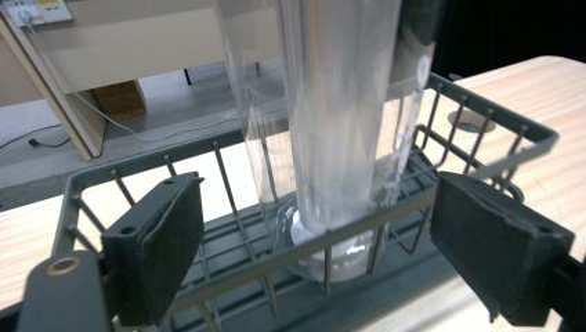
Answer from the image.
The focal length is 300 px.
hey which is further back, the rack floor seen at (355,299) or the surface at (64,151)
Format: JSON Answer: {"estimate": "surface at (64,151)"}
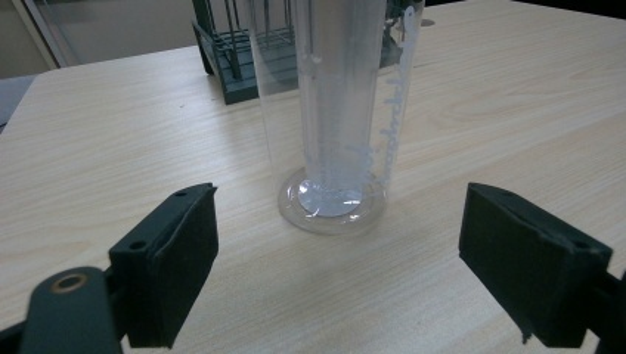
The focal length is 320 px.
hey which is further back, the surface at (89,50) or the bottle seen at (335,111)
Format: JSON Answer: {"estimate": "surface at (89,50)"}
